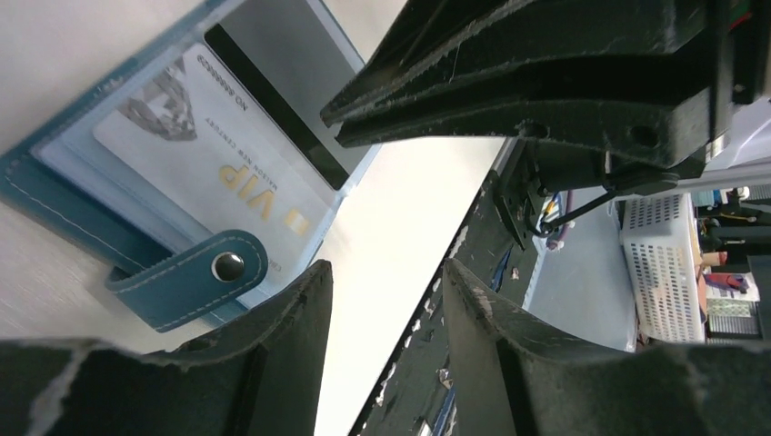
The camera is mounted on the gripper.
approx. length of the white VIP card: 8.6 cm
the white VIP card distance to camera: 14.1 cm
